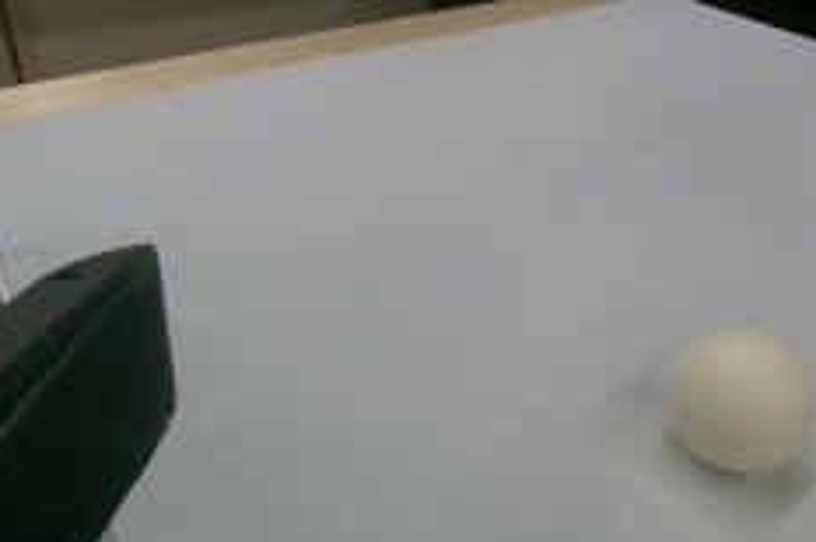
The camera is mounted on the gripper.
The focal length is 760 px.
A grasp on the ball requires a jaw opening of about 3.9cm.
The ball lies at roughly 20.1cm from the camera.
